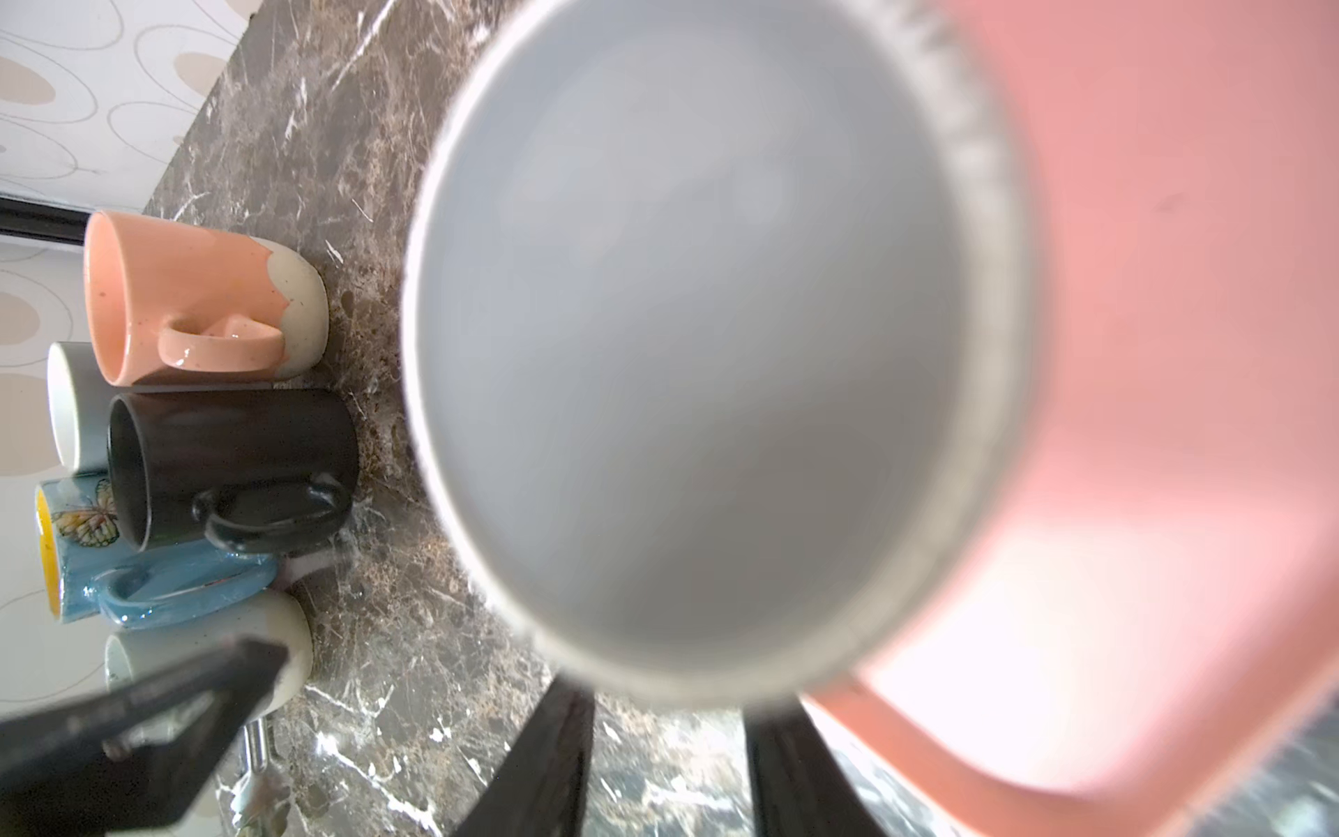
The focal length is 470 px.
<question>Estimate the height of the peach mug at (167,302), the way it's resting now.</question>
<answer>In this pose, the height of the peach mug at (167,302) is 9.3 cm.</answer>
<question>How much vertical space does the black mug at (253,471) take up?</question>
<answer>As it sits, the black mug at (253,471) is 9.5 cm tall.</answer>
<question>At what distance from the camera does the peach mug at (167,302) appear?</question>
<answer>The distance from the camera to the peach mug at (167,302) is 24.3 cm.</answer>
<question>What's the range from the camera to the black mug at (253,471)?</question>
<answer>The black mug at (253,471) is at a depth of 26.2 cm.</answer>
